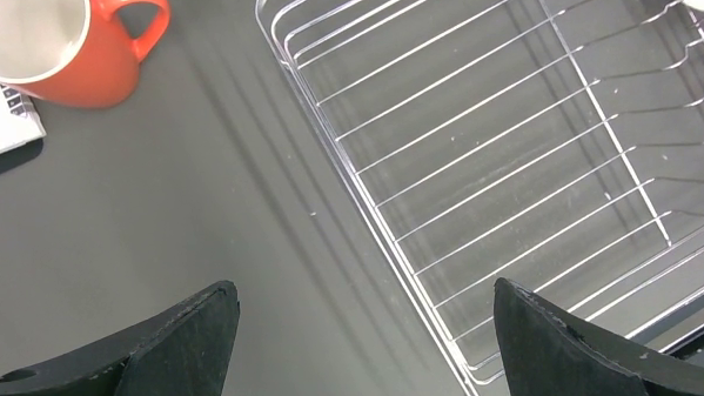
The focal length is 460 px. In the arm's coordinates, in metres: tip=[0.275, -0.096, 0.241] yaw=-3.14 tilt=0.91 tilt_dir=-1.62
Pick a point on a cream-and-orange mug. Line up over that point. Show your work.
Cream-and-orange mug: at (49, 32)
Going straight down, the gripper lands at: (347, 265)
Gap right in the picture ~ -0.217 m
Gap up in the picture ~ 0.170 m
Picture right, in the arm's axes = (cos(yaw), sin(yaw)) = (cos(-3.14), sin(-3.14)) = (-1.000, -0.002)
Picture up, in the arm's axes = (-sin(yaw), cos(yaw)) = (0.002, -1.000)
Move = gap right * picture right + gap up * picture up = -0.217 * (-1.000, -0.002) + 0.170 * (0.002, -1.000) = (0.217, -0.170) m
Goal = tip + move = (0.275, -0.096) + (0.217, -0.170) = (0.492, -0.266) m
Length of the move = sqrt(0.217**2 + (-0.170)**2) = 0.276 m
Already lined up (within 0.02 m)? 0.276 >= 0.02, so no
